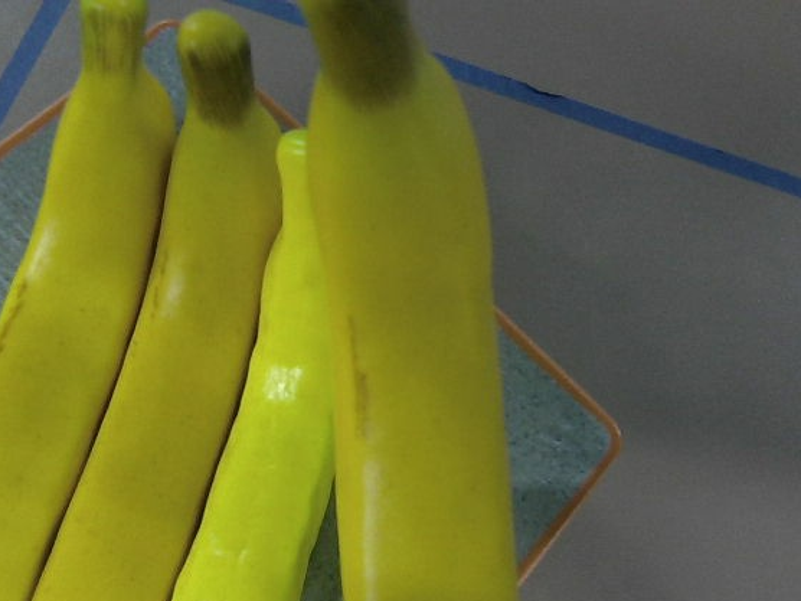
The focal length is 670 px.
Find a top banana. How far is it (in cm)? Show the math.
Location: (422, 474)
Endpoints: (335, 351), (496, 338)
Size in the image = sqrt((496 - 335)^2 + (351 - 338)^2) = 162 px
Real size: about 3.1 cm
Depth = focal length * real size / size in the image = 670 * 3.1 / 162 = 12.8 cm
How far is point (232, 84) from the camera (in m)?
0.17
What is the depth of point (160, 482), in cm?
18.3
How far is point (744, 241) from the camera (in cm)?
30.0
